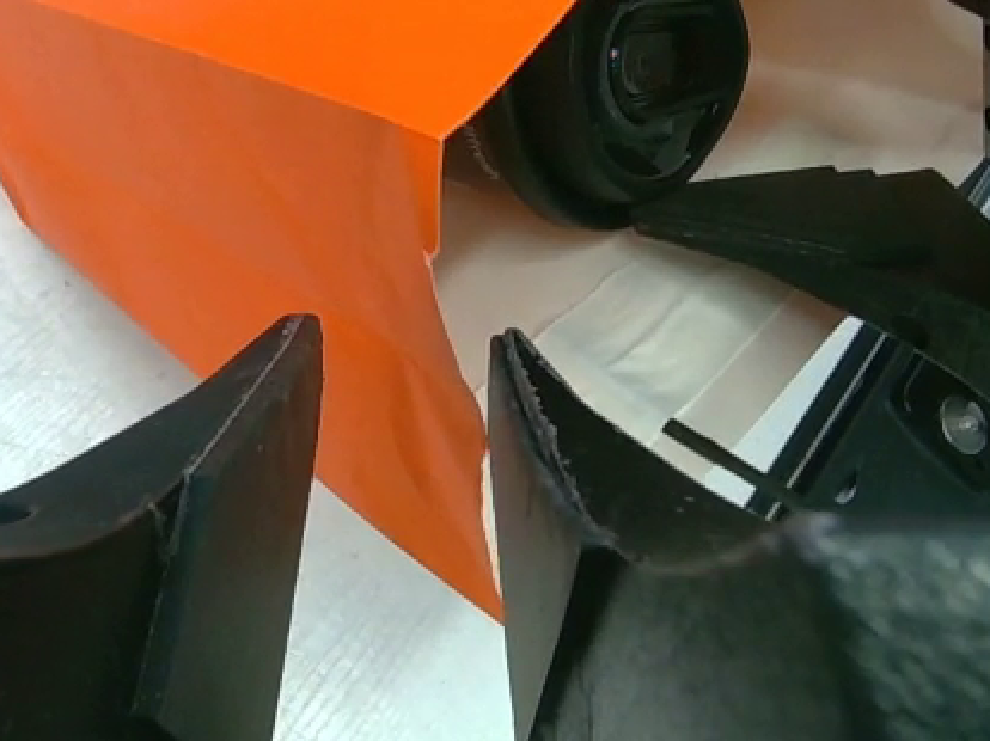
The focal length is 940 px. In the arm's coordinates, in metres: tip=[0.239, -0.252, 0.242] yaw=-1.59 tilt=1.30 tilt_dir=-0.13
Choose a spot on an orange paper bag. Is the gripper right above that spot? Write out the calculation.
Orange paper bag: at (137, 87)
Where the gripper would land: (208, 500)
Offset right in the image ≈ -0.045 m
Offset up in the image ≈ 0.052 m
Image right, in the arm's axes = (cos(yaw), sin(yaw)) = (cos(-1.59), sin(-1.59)) = (-0.019, -1.000)
Image up, in the arm's axes = (-sin(yaw), cos(yaw)) = (1.000, -0.019)
Move = offset right * image right + offset up * image up = -0.045 * (-0.019, -1.000) + 0.052 * (1.000, -0.019) = (0.053, 0.044) m
New position = tip + move = (0.239, -0.252) + (0.053, 0.044) = (0.292, -0.208) m
Distance to move = sqrt(0.053^2 + 0.044^2) = 0.069 m
Lined up (within 0.02 m)? 0.069 >= 0.02, so no
